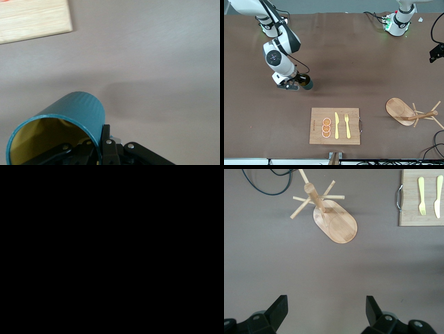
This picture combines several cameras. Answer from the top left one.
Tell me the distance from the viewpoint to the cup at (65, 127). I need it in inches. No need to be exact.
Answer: Somewhere near 8 in.
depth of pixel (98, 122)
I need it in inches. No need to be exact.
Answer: Roughly 6 in from the viewpoint.
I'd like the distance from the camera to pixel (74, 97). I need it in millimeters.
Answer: That's 159 mm.
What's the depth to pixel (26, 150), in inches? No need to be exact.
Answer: Roughly 5 in from the viewpoint.
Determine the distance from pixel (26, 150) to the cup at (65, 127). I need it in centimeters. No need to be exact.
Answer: The distance is about 7 cm.
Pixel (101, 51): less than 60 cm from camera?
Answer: yes
